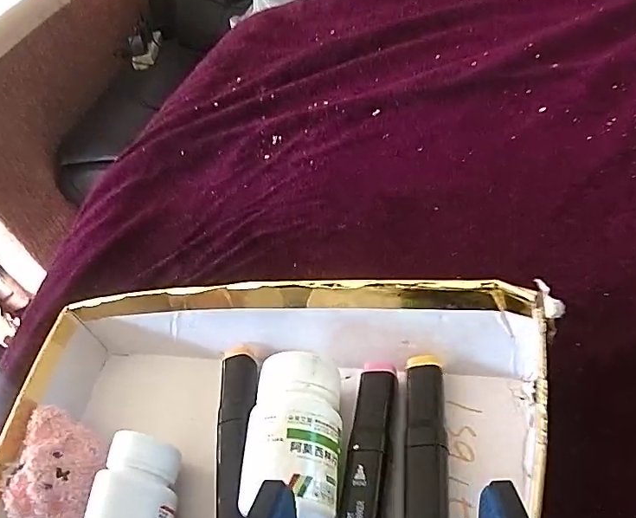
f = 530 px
What is the distance between pixel (528, 35) and the gold-rimmed white tray at (82, 334), measured point to point? Use centimetres. 33.7 cm
Compared with the gold-rimmed white tray at (82, 334), is the green-labelled white bottle at (298, 440) closer to the camera? Return a boolean. true
Between the plain white pill bottle at (125, 513) and the pink plush toy at (52, 470), which is further from where the shot was taken? the pink plush toy
